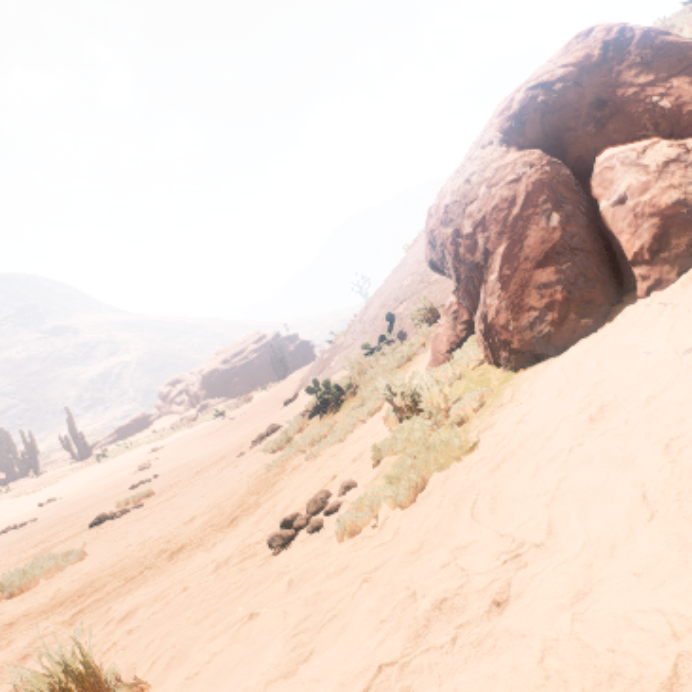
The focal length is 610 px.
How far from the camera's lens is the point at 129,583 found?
5.81 meters

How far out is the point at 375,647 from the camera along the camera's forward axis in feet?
8.27

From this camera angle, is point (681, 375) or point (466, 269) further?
point (466, 269)

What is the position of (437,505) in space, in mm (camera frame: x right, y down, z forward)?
(552, 916, 3470)

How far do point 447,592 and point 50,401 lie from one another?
307 feet

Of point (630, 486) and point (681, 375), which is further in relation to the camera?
point (681, 375)

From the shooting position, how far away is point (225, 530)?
599cm

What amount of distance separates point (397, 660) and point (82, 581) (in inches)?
210

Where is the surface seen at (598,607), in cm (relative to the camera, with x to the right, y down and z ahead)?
(85, 87, 193)

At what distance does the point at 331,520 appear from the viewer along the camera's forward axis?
444cm

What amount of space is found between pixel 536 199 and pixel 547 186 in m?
0.17

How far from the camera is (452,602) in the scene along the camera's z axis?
2490 mm

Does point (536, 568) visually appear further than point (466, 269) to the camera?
No

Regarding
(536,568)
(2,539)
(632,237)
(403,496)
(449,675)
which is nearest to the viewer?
(449,675)

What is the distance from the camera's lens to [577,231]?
4.64 m

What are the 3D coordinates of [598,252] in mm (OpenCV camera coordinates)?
(2091, -772, 4685)

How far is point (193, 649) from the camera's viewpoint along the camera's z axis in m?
3.57

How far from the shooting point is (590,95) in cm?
537

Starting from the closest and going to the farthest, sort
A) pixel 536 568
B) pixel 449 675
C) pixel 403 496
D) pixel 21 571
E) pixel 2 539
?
pixel 449 675, pixel 536 568, pixel 403 496, pixel 21 571, pixel 2 539

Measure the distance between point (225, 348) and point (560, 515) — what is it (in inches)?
2303

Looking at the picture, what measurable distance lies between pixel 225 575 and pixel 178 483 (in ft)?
23.3

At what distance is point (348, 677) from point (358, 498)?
5.88 feet

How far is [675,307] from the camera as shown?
372 cm
